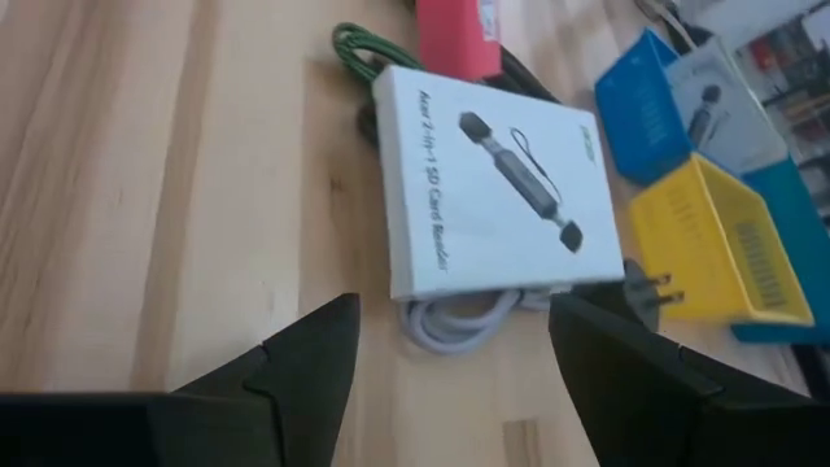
(1) Toward the red charger in the image: is the white box located at (474, 241) moved up or down?
1) up
2) down
Solution: 1
(2) The gripper should line up with the white box located at (474, 241); which way should it move sideways?
1) right
2) left
Solution: 1
(3) Is 19cm forward too short, in the sense that the gripper's fingertips would stop short of the red charger?
1) No
2) Yes
Solution: 1
